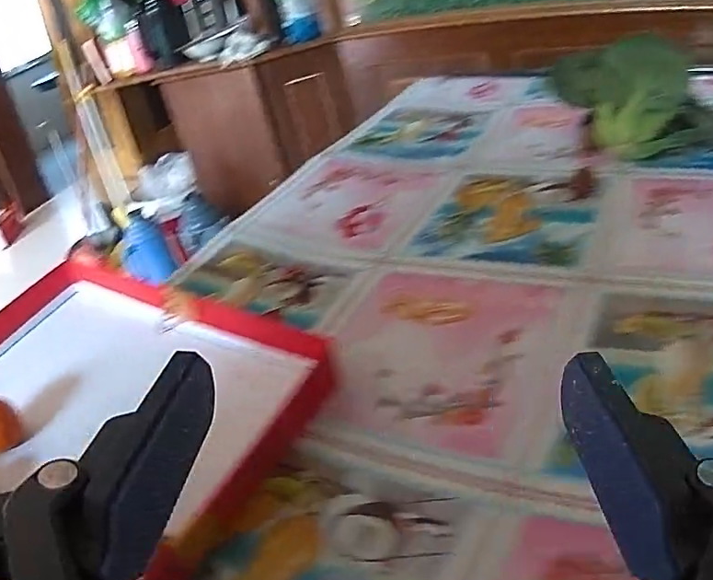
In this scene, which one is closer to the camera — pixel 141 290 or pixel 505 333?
pixel 505 333

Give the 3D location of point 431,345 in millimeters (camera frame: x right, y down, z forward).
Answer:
(41, 32, 316)

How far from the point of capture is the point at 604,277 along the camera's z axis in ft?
1.05

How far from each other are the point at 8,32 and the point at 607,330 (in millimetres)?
5349

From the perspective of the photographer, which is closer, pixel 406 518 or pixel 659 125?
pixel 406 518

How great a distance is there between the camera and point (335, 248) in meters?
0.43

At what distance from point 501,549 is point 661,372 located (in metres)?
0.12

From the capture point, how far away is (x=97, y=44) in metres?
1.78

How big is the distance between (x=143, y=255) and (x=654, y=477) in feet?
5.92

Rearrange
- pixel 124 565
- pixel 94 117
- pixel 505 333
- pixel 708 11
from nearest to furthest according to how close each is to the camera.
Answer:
pixel 124 565 < pixel 505 333 < pixel 708 11 < pixel 94 117

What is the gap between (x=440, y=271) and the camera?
1.220 feet

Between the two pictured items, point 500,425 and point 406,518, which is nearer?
point 406,518

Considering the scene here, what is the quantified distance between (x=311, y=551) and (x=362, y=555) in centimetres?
2.2

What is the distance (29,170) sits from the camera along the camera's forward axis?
3.25 metres

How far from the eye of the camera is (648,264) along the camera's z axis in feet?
1.04

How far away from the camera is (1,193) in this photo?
128.17 inches

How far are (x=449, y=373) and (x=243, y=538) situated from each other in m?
0.13

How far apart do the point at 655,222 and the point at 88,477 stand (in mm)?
372

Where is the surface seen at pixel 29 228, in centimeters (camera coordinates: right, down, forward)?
(-197.5, -30.2, 300.9)

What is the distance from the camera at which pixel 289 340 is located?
313mm

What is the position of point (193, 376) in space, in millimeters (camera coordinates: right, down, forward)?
(-32, 18, 109)

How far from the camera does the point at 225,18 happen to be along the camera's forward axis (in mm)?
1688

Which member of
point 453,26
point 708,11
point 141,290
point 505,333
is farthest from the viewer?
point 453,26
